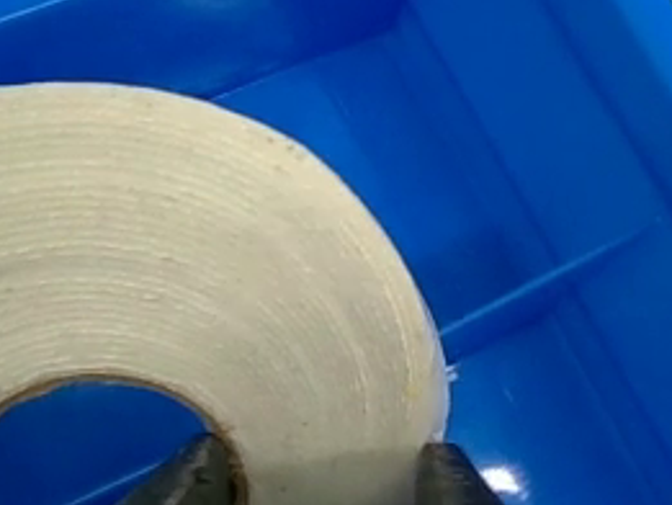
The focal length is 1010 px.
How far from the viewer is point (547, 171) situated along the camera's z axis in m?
0.214

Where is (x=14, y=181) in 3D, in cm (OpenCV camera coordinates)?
(-4.1, -0.9, 13.2)

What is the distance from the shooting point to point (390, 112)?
0.821 ft

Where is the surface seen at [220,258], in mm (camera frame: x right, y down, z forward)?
(-15, 1, 136)

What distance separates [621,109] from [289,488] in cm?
9.3

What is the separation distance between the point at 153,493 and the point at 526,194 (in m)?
0.130

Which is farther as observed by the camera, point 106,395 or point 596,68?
point 106,395

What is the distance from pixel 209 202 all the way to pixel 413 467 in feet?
0.159

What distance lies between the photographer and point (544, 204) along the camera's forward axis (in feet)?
0.717

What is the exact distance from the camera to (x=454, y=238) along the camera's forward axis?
0.242 m

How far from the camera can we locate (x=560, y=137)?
205 millimetres

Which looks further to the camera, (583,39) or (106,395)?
(106,395)

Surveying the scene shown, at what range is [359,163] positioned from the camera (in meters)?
0.246

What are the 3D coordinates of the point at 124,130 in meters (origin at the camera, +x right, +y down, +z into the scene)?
(-0.027, -0.015, 0.132)

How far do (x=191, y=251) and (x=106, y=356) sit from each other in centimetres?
1.9

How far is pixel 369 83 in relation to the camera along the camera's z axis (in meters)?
0.252

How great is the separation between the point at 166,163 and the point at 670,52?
0.301 feet

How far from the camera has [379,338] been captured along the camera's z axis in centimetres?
14.1

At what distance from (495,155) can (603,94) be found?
44 millimetres

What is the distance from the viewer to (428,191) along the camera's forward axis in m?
0.245
